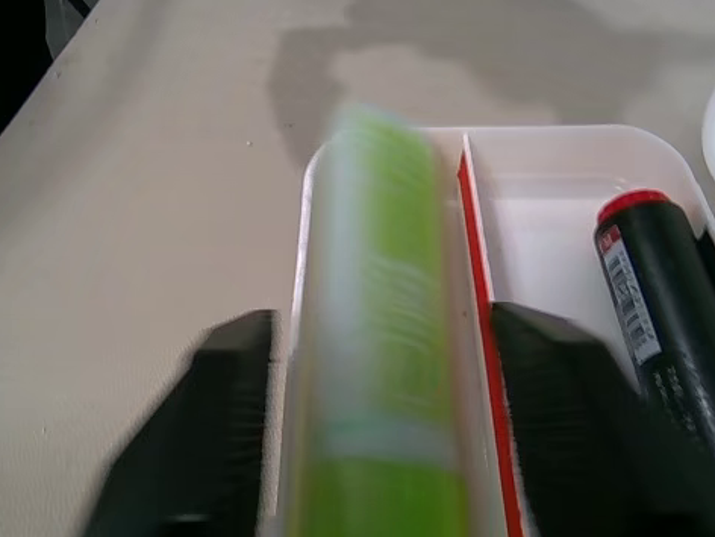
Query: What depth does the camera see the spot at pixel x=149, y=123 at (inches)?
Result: About 7.2 inches
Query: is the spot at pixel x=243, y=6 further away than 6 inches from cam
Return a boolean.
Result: True
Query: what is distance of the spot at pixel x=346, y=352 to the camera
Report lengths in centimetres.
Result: About 10.8 centimetres
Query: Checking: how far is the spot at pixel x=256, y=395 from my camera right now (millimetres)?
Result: About 77 millimetres
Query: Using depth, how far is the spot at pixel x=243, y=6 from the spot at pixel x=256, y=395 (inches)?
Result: About 7.3 inches
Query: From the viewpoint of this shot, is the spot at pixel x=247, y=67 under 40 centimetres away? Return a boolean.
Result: True
